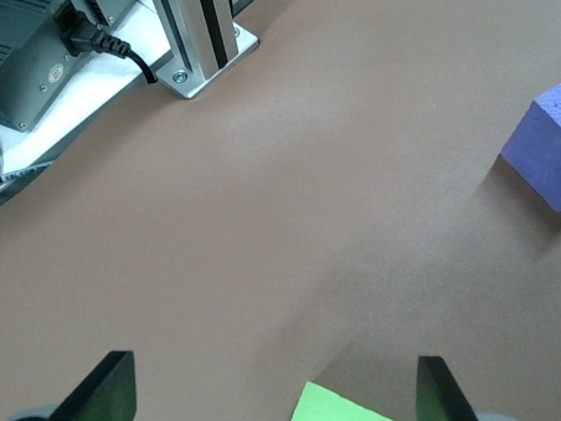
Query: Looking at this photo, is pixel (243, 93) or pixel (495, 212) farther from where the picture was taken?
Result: pixel (243, 93)
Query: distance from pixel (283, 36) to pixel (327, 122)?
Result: approx. 9.5 centimeters
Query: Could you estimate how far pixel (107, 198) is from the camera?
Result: approx. 35.4 centimeters
